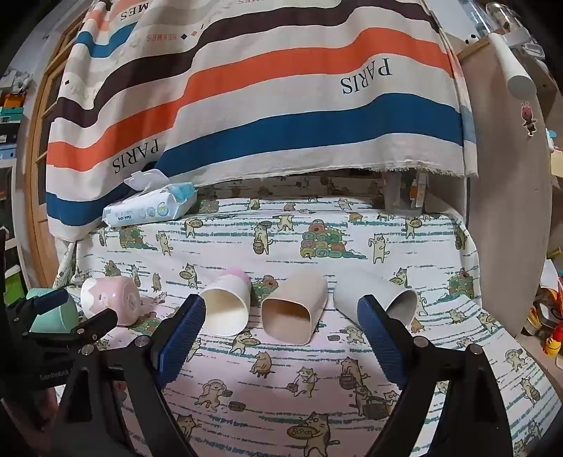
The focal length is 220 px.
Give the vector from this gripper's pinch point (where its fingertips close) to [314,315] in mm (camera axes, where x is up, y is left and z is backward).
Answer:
(-62, -41, -131)

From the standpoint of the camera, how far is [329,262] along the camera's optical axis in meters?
0.349

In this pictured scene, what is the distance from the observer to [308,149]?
35.5 centimetres

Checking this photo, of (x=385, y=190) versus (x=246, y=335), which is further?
(x=385, y=190)

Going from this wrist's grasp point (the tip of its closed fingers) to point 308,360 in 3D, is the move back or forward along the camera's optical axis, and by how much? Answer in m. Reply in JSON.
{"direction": "forward", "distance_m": 0.101}

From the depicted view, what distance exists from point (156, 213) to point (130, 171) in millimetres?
149

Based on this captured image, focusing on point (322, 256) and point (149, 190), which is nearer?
point (322, 256)

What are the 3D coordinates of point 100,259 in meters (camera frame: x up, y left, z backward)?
(-0.058, 0.463, -0.406)

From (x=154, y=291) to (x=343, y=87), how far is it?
552mm

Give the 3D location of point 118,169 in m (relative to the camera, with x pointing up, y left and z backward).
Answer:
(0.145, 0.351, -0.350)

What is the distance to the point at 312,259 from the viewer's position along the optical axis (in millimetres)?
351

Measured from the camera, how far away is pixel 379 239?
0.340 m

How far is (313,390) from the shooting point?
0.183 meters

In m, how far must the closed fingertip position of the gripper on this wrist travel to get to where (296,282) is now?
0.177

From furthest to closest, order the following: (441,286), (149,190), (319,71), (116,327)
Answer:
(149,190), (441,286), (319,71), (116,327)

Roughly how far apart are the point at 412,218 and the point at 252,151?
315 mm

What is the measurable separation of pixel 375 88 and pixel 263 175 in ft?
0.826

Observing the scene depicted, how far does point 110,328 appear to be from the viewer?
0.129m

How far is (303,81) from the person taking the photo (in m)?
0.310

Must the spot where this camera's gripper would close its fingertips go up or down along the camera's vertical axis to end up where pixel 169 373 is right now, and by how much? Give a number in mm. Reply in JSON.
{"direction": "down", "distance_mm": 17}

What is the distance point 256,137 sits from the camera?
0.363 meters

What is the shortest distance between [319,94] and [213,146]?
0.749ft

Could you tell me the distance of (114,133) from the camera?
298mm

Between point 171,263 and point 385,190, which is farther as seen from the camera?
point 171,263

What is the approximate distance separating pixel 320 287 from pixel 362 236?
4.47 inches

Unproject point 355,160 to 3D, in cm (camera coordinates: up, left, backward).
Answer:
(13.5, -13.0, -34.8)

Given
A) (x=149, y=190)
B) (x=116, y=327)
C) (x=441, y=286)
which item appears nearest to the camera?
(x=116, y=327)
